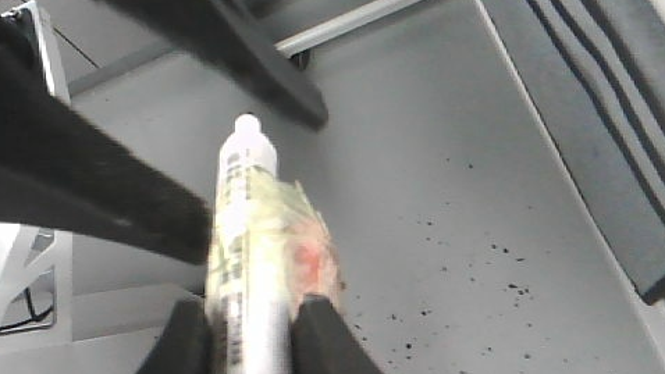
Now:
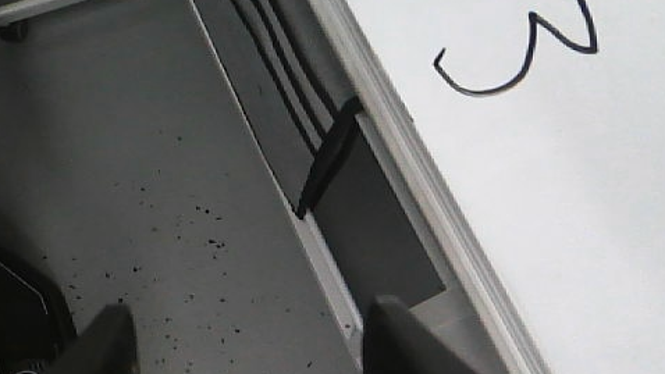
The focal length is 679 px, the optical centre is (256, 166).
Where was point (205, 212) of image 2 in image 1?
[503, 251]
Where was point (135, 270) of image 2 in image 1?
[424, 314]
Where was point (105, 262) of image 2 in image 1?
[391, 302]
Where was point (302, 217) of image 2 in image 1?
[651, 302]
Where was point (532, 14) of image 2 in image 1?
out of view
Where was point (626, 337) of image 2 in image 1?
out of view
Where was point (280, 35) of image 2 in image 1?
[635, 100]
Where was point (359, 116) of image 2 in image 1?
out of view
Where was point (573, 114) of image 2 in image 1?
out of view
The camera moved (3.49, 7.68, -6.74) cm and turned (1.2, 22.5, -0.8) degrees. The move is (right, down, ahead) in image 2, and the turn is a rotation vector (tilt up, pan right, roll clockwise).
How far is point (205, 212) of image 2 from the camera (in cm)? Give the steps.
Same point in image 1: (503, 251)
Lens distortion: small
With the camera's turn undone = (503, 251) rotated by (-1.2, -22.5, 0.8) degrees = (225, 262)
Disparity in y = 262 - 212 = 50 px
Pixels from centre = 262 - 166 = 96 px
Depth = (focal length × move down - pixels from centre × move ahead) / disparity = (679 × 7.68 - 96 × (-6.74)) / 50 = (5214.72 - (-647.04)) / 50 = 5861.76 / 50 = 117.2 cm
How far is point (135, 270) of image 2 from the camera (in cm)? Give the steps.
Same point in image 1: (424, 314)
Lens distortion: small
With the camera's turn undone = (424, 314) rotated by (-1.2, -22.5, 0.8) degrees = (151, 327)
Disparity in y = 327 - 270 = 57 px
Pixels from centre = 327 - 166 = 161 px
Depth = (focal length × move down - pixels from centre × move ahead) / disparity = (679 × 7.68 - 161 × (-6.74)) / 57 = (5214.72 - (-1085.14)) / 57 = 6299.86 / 57 = 110.5 cm
